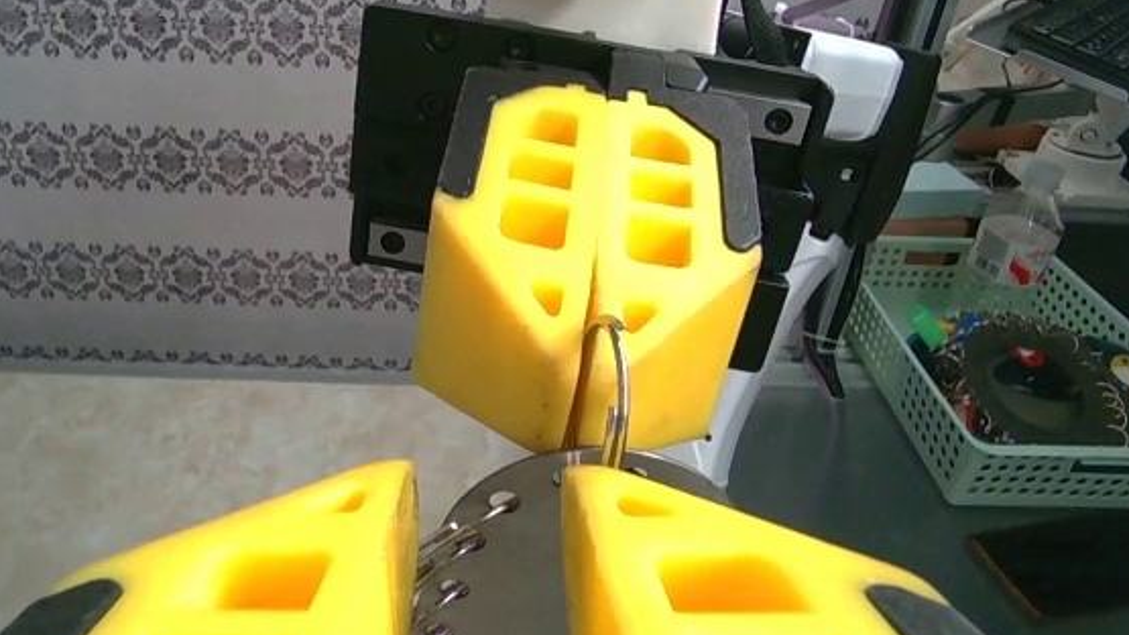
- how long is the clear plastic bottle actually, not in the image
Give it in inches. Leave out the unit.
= 6.4
